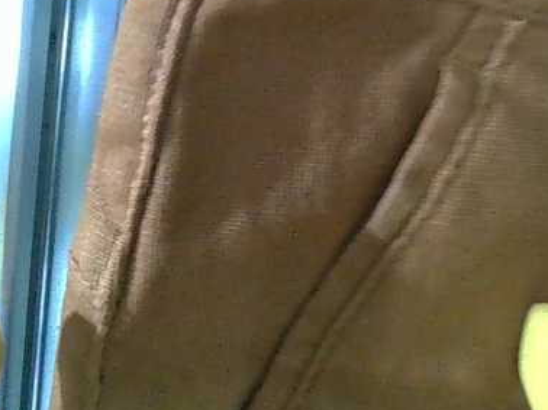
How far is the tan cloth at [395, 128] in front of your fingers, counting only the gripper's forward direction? ~1.1 cm.
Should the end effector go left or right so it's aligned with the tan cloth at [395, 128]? Right.
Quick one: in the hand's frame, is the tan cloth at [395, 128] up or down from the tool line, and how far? Up 3.2 cm.
